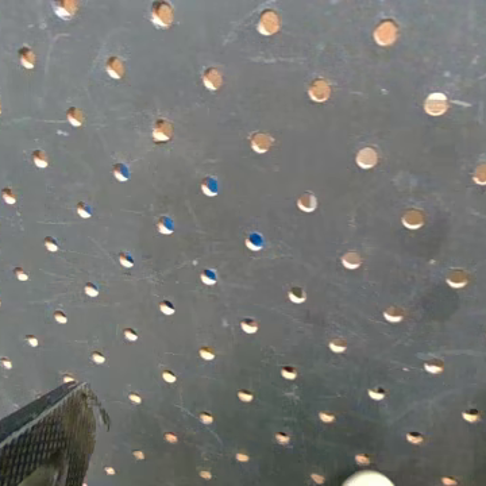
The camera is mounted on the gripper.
need the TCP aimed at the pegboard at x=473, y=223, camera frame up or down? up
Estimate the left/right move needed to align the gripper with the pegboard at x=473, y=223. (in m) right 0.044
how far forward along the approach axis is the pegboard at x=473, y=223 relative to the finger tips
(in m) Number only. 0.035
